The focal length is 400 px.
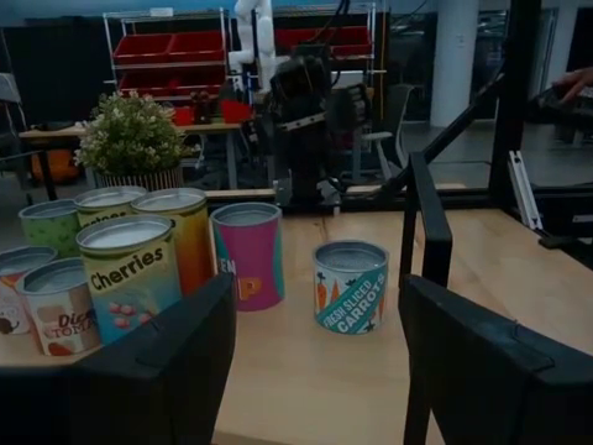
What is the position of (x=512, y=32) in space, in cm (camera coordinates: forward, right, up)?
(66.0, 35.4, 31.2)

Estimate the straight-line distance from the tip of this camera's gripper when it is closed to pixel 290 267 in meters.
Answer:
0.437

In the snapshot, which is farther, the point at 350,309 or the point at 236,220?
the point at 236,220

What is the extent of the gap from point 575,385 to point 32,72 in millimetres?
4894

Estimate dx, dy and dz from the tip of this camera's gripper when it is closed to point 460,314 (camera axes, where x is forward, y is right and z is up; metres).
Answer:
(-0.029, 0.024, 0.002)

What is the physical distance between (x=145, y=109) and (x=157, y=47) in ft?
14.093

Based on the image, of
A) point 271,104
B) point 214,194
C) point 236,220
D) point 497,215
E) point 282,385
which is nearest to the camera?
point 282,385

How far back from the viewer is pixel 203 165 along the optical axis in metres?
3.491

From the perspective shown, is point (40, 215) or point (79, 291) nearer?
point (79, 291)

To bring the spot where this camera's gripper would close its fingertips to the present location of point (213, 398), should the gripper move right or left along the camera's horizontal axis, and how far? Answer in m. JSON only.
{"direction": "left", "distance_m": 0.026}

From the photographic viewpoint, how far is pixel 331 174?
767mm

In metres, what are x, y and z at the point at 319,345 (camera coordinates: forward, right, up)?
(0.319, 0.018, -0.098)

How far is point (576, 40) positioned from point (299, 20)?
3610mm

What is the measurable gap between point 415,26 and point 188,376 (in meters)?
6.036

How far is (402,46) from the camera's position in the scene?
5340mm

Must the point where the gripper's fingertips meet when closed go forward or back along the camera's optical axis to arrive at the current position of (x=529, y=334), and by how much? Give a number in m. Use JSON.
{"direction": "back", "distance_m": 0.037}

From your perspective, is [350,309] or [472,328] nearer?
[472,328]

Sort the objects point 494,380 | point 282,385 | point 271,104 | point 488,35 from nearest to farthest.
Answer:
1. point 494,380
2. point 282,385
3. point 271,104
4. point 488,35

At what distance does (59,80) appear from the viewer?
402.8 cm

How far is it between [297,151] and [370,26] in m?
4.376

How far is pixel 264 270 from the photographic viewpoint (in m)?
0.359

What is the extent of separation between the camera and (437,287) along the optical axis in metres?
0.097

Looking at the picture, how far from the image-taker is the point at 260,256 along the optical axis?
13.81 inches

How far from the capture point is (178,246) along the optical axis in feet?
1.159

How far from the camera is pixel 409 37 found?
531.8 cm

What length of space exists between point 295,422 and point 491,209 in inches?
25.64

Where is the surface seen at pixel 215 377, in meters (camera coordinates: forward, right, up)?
(0.082, -0.017, -0.032)
